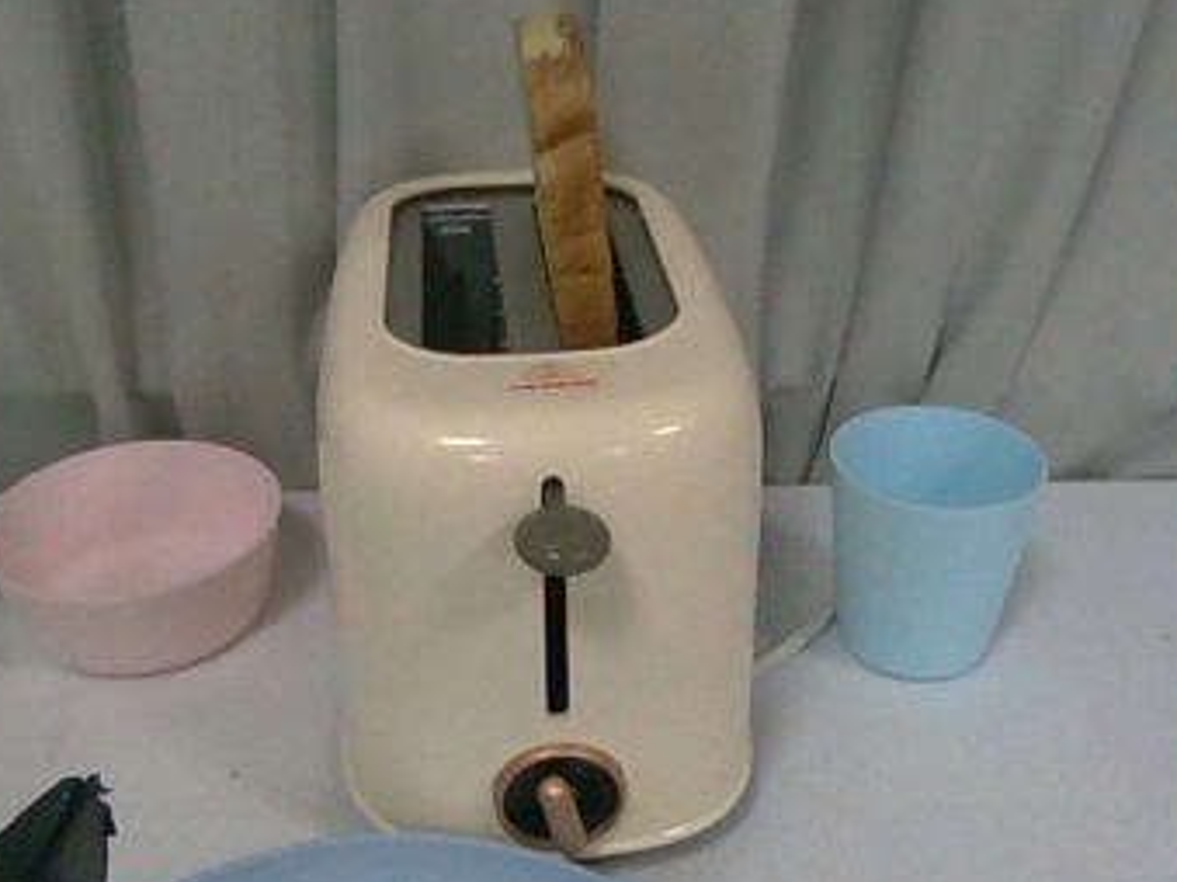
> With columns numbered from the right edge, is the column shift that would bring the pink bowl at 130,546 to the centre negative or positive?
Negative.
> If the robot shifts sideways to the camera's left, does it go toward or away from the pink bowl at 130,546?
Toward.
